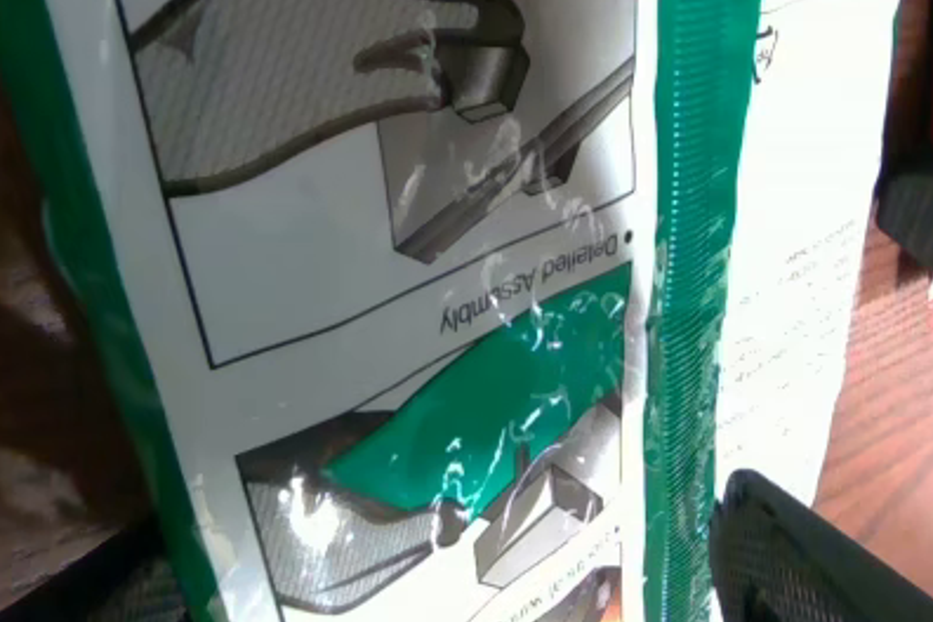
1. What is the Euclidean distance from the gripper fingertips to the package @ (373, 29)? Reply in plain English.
From the end effector fingertips to the package @ (373, 29) it is 5.9 centimeters.
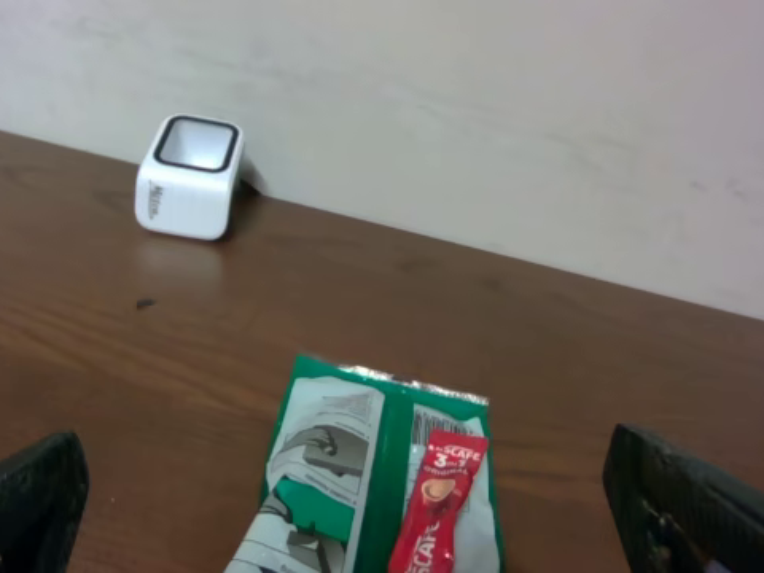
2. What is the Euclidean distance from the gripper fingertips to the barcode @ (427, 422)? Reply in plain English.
From the end effector fingertips to the barcode @ (427, 422) it is 24.2 centimeters.
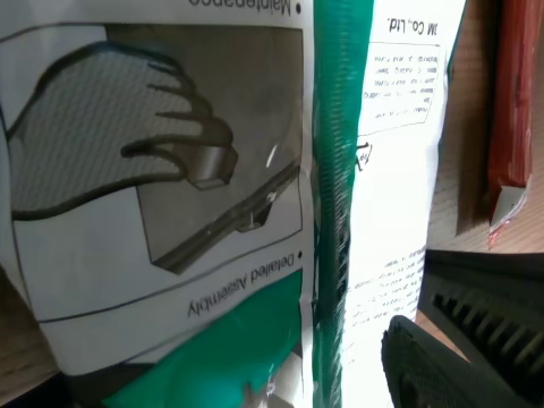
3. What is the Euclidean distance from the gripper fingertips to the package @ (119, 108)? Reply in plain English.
From the end effector fingertips to the package @ (119, 108) it is 6.6 centimeters.
